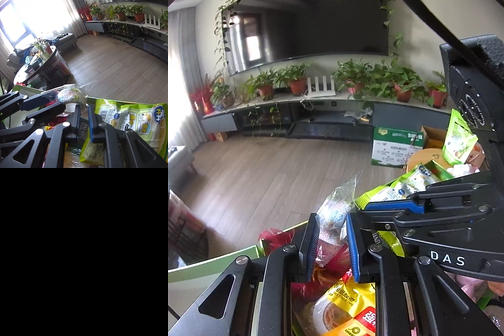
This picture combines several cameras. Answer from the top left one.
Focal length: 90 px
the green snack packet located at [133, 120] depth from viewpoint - 8 centimetres
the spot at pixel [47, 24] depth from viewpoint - 172 centimetres
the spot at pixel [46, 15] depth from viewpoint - 155 centimetres
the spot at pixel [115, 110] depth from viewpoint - 10 centimetres
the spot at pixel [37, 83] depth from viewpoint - 73 centimetres
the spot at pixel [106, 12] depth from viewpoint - 117 centimetres
